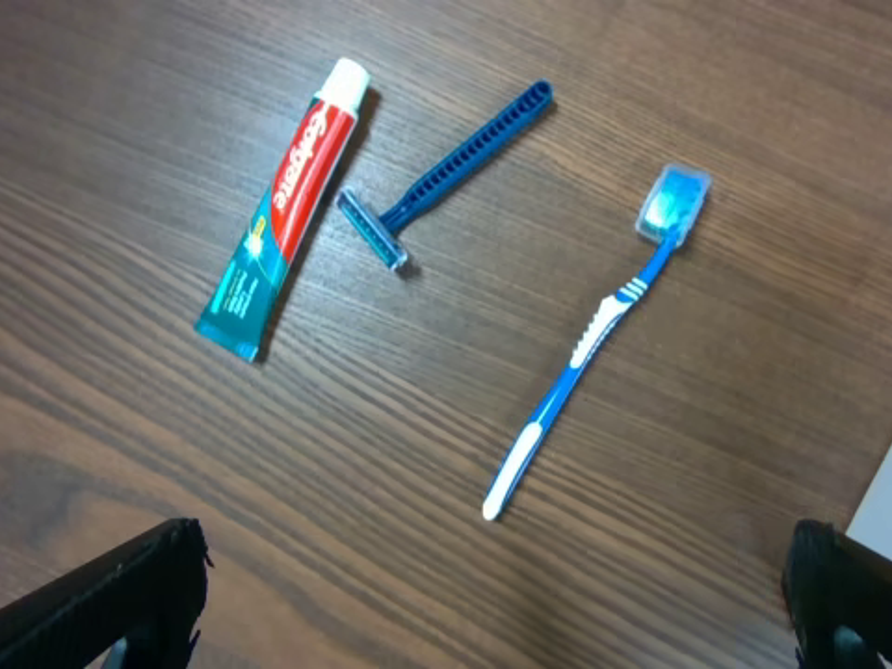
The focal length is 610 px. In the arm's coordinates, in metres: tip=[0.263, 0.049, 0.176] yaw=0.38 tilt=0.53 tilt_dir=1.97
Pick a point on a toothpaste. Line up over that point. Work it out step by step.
Toothpaste: pixel (231, 322)
Going straight down, the gripper lands at: (501, 440)
Error right in the picture ~ -0.125 m
Error up in the picture ~ 0.053 m
Picture right, in the arm's axes = (cos(yaw), sin(yaw)) = (cos(0.38), sin(0.38)) = (0.929, 0.371)
Picture up, in the arm's axes = (-sin(yaw), cos(yaw)) = (-0.371, 0.929)
Move = error right * picture right + error up * picture up = -0.125 * (0.929, 0.371) + 0.053 * (-0.371, 0.929) = (-0.136, 0.003) m
Target = tip + move = (0.263, 0.049) + (-0.136, 0.003) = (0.127, 0.052) m
Distance to move = sqrt((-0.136)**2 + 0.003**2) = 0.136 m
Lined up already (within 0.02 m)? 0.136 >= 0.02, so no
